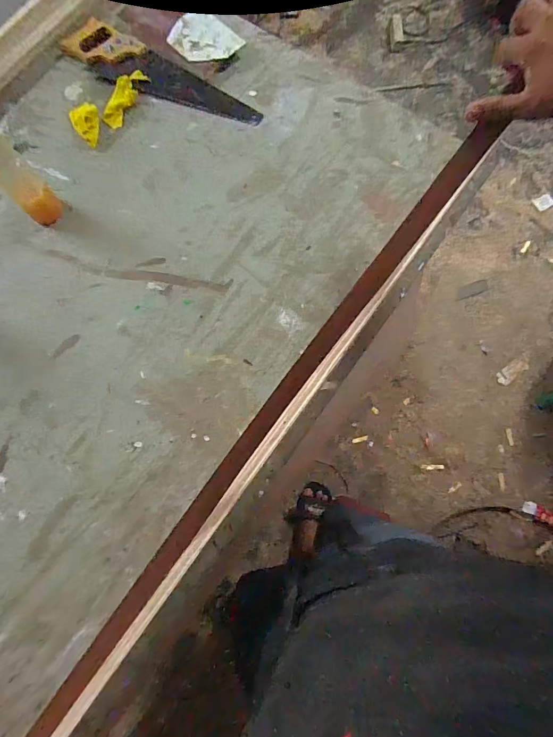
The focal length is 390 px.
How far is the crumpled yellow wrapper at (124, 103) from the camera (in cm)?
73.2
